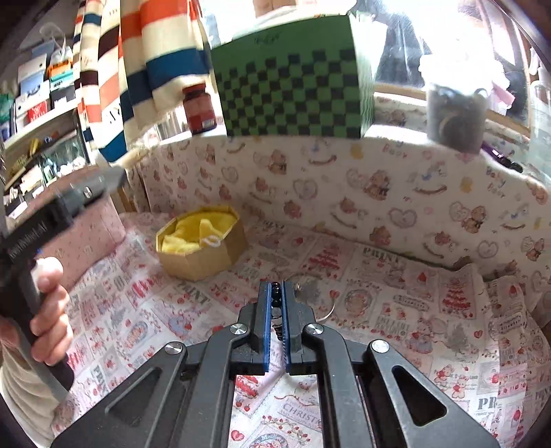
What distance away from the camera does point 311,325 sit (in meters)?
0.08

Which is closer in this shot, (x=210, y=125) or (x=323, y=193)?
(x=323, y=193)

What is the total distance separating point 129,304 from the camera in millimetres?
213

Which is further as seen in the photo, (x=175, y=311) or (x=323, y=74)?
(x=175, y=311)

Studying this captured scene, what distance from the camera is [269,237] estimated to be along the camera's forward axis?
0.31 metres

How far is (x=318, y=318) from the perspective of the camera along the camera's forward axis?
191 millimetres

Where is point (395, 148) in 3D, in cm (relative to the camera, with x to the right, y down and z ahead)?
(12.6, -8.8, 18.4)

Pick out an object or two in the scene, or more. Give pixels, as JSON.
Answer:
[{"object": "dark bead bracelet", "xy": [276, 299]}]

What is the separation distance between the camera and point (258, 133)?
0.776 feet

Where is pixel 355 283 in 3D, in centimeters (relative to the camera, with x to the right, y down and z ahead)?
(8.9, 5.7, 22.0)

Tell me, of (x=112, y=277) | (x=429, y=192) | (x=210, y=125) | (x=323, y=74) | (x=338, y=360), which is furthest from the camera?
(x=210, y=125)

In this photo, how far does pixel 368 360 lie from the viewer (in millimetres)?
62

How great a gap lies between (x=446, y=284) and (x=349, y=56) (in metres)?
0.27

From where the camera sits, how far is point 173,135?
0.43m

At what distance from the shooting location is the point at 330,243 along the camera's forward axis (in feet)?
0.93

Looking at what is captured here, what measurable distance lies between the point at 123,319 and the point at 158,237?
0.415 feet

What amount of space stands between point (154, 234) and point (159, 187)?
184mm

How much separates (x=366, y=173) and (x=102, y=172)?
25.2 centimetres
